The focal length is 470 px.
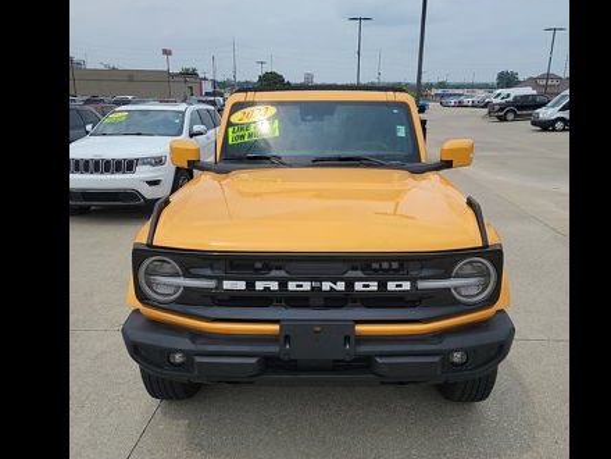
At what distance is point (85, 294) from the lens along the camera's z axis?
4.40 metres

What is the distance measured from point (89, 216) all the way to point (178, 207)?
5562 mm

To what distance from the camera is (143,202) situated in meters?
6.71

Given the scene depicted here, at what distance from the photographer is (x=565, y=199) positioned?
28.2 feet

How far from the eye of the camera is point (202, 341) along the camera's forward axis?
2114mm

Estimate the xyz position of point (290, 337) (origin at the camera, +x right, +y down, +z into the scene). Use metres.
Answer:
(-0.06, 0.46, 2.01)

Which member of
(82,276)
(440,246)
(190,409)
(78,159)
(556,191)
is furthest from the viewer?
(556,191)

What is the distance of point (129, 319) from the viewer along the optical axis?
231 centimetres

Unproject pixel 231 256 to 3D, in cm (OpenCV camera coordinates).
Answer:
(-32, 12, 206)

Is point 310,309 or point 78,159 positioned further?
point 78,159

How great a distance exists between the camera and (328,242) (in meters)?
2.04

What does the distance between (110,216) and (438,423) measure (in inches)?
244

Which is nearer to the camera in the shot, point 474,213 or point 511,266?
point 474,213

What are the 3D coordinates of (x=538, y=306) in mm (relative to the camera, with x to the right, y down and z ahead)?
(2043, 676, 4071)

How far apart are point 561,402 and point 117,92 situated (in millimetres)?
71612

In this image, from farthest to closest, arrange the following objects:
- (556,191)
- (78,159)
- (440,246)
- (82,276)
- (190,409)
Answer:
(556,191), (78,159), (82,276), (190,409), (440,246)

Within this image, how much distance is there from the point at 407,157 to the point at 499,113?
3560 centimetres

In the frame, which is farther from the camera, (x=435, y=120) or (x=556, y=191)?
(x=435, y=120)

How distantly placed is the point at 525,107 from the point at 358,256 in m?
37.9

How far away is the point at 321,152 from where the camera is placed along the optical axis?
332 cm

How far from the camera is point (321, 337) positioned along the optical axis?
2.00 m

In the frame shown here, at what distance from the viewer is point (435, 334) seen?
6.88 ft

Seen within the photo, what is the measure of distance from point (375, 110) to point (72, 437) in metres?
2.87
